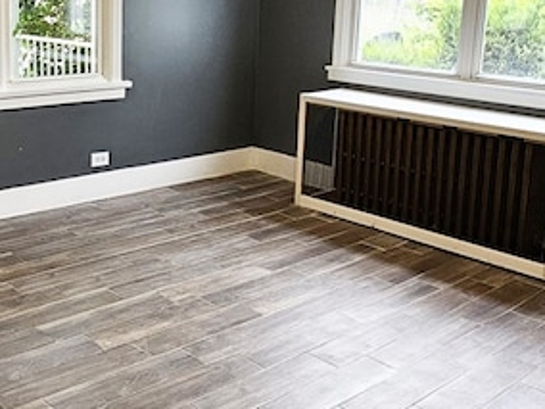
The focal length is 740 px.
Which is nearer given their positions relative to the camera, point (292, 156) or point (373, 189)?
point (373, 189)

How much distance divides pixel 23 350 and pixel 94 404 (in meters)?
0.48

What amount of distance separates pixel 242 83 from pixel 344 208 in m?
1.41

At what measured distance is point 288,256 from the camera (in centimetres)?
410

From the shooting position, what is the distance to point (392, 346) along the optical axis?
10.5 feet

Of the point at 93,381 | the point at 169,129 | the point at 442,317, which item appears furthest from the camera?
the point at 169,129

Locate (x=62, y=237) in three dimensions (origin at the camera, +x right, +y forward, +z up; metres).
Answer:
(-1.19, 4.12, -0.19)

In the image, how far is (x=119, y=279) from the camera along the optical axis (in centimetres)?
361

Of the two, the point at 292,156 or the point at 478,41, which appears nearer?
the point at 478,41

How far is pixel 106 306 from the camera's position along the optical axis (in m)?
3.32

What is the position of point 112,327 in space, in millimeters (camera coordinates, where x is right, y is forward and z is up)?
(-676, 3125, -515)

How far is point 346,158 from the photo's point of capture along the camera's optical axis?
4866 mm

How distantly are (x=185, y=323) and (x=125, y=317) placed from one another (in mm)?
259

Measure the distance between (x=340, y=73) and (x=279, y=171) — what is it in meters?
0.95

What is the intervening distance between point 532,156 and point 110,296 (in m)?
2.24

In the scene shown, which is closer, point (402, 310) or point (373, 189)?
point (402, 310)

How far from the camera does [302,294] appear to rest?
143 inches

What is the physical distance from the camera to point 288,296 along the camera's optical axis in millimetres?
3584

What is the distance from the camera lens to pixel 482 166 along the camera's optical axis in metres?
4.25

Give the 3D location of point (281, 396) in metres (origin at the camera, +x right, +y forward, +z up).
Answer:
(0.02, 2.75, -0.67)

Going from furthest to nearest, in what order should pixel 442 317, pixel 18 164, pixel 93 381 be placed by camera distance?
pixel 18 164, pixel 442 317, pixel 93 381

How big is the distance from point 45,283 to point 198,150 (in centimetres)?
221

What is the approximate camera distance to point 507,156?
164 inches
